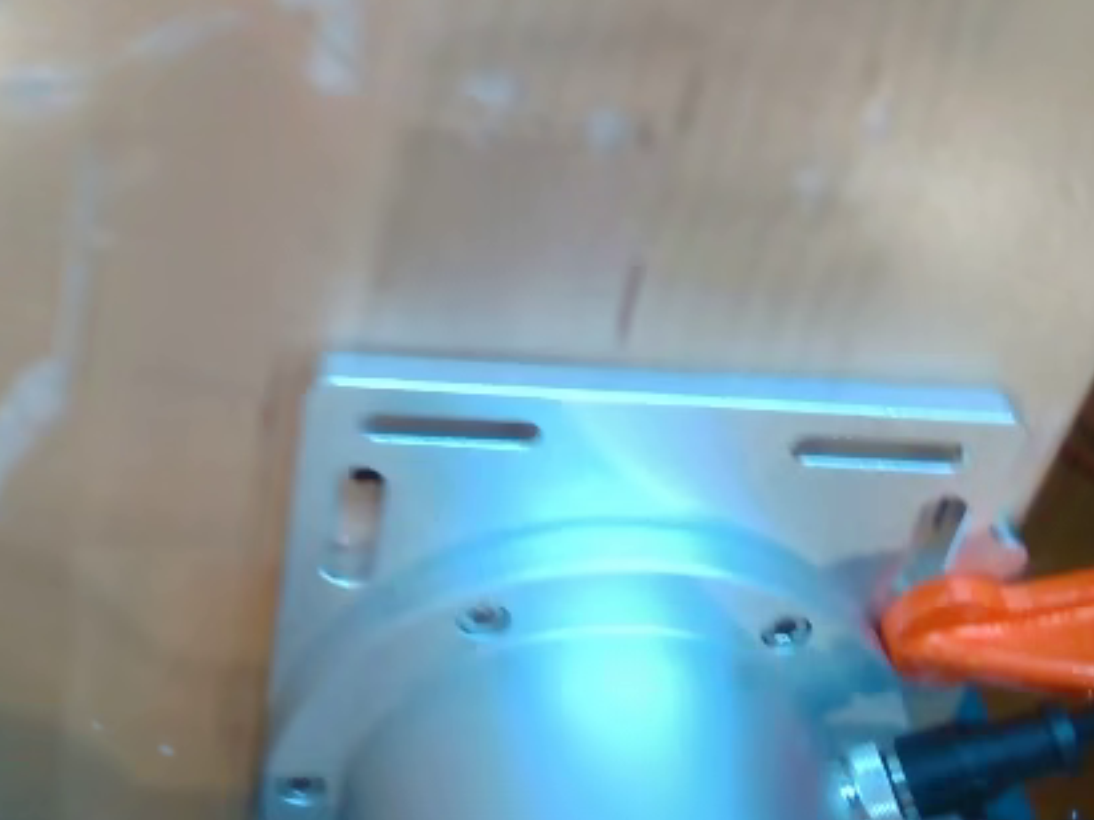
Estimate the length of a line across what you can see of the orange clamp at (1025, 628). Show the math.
Physical span ≈ 1.8 cm
Opposite edges: (1023, 584), (1029, 688)
Apparent span = √((1029 − 1023)² + (688 − 584)²) = 104 px
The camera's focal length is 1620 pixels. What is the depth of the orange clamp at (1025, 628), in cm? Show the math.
Depth = focal length × physical span / apparent span = 1620 × 1.8 / 104 = 28.0 cm
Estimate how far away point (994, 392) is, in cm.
28.3
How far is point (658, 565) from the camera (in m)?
0.28
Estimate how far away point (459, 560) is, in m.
0.29
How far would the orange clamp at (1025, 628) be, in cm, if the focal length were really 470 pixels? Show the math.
Depth = focal length × physical span / apparent span = 470 × 1.8 / 104 = 8.1 cm
